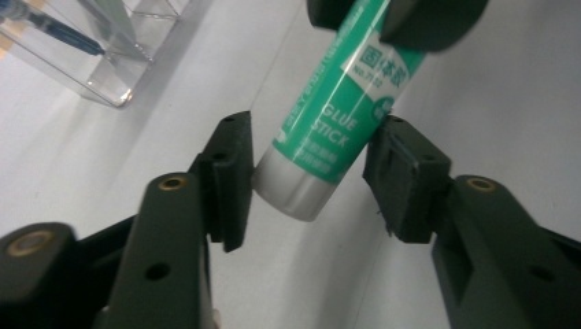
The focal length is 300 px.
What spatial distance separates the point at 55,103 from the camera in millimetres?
240

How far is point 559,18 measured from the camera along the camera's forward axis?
0.140 metres

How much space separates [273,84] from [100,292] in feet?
0.460

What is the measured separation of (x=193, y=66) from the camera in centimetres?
20.5

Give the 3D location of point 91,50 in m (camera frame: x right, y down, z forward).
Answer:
(-0.123, -0.071, 0.181)

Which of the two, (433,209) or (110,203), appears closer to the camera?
(433,209)

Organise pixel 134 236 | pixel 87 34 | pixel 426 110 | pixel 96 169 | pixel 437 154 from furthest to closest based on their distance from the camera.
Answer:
pixel 96 169
pixel 87 34
pixel 426 110
pixel 437 154
pixel 134 236

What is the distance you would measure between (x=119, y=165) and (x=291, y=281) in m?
0.136

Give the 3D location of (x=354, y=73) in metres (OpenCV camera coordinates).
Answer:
(0.017, -0.025, 0.080)

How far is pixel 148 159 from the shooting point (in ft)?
0.611

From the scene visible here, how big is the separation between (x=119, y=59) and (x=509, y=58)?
227 mm

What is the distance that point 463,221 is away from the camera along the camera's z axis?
66 millimetres

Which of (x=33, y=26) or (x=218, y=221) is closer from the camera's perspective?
(x=218, y=221)

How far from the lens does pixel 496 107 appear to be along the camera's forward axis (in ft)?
0.439

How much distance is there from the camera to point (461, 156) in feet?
0.429

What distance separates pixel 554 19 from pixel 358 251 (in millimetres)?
144

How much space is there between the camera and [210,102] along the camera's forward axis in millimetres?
189

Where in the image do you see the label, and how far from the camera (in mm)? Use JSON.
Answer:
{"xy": [336, 115], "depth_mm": 83}
